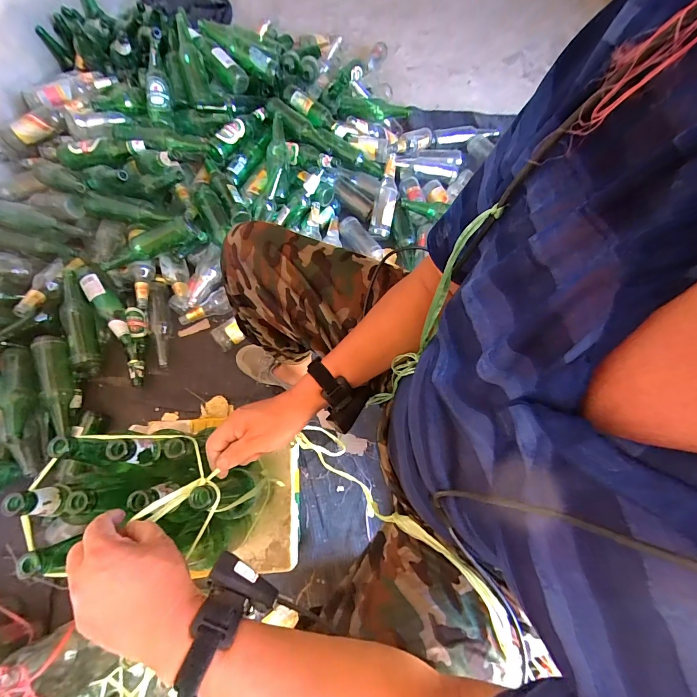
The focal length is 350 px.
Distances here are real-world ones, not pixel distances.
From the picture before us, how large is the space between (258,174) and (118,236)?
1.511 ft

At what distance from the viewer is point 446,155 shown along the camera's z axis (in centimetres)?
137.1

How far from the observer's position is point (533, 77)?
1717 millimetres

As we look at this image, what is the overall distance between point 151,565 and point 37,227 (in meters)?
1.048

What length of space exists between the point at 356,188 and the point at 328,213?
0.580 feet

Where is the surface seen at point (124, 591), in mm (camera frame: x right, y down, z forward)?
(-190, 206, 297)

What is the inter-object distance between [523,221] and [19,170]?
1435 millimetres

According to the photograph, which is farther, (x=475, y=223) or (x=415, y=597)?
(x=415, y=597)

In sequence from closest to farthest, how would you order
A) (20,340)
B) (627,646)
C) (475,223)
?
(627,646) < (475,223) < (20,340)

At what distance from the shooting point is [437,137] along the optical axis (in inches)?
55.01

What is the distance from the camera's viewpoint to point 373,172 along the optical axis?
49.20 inches

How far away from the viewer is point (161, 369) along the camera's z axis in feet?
3.192

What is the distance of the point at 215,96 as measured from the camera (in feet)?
3.634

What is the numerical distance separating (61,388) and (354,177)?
1.067 m

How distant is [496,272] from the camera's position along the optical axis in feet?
0.799

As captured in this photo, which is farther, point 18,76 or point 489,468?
point 18,76

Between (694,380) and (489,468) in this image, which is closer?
(694,380)

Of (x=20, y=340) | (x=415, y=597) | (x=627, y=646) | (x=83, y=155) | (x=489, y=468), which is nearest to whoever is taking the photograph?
(x=627, y=646)

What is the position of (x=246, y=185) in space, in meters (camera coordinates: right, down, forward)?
(-0.323, -0.515, 1.107)

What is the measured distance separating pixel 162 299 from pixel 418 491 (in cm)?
96.7

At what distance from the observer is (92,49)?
3.358 feet

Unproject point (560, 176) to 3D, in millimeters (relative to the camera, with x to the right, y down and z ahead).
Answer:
(127, -103, 209)

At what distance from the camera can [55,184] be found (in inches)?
37.52
